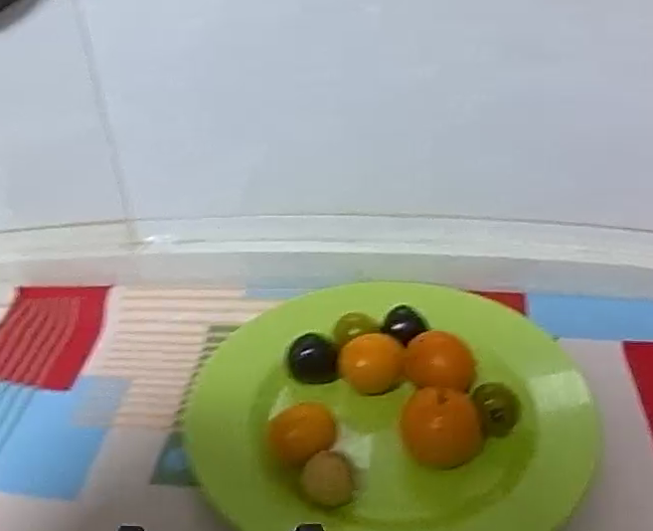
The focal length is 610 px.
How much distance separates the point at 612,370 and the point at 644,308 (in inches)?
2.45

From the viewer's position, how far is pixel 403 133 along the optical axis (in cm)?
37.5

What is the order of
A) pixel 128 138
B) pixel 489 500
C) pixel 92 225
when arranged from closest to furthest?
pixel 489 500, pixel 128 138, pixel 92 225

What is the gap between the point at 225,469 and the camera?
28.0 centimetres

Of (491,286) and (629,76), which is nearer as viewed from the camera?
(629,76)

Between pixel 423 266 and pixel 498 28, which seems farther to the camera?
pixel 423 266

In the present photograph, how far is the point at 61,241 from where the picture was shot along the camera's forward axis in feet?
1.43

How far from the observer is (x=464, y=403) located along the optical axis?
0.934ft

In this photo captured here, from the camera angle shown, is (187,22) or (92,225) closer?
(187,22)

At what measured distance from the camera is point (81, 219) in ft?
1.41

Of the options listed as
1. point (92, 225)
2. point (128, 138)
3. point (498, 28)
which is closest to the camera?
point (498, 28)

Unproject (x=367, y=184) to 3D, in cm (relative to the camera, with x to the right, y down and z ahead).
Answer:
(2.7, -5.3, 39.6)

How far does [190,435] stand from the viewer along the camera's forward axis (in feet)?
0.97

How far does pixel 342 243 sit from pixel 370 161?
60 mm

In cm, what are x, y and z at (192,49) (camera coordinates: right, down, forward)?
(-7.7, -13.6, 35.7)

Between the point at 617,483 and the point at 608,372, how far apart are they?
0.09 metres

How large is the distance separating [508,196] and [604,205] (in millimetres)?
68

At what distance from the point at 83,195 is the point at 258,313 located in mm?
156

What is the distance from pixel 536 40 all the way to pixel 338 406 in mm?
245

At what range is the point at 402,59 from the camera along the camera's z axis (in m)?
0.35

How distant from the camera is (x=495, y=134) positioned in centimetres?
36.8

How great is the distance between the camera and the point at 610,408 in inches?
12.83

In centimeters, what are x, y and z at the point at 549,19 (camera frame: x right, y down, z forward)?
(13.4, -14.8, 32.5)
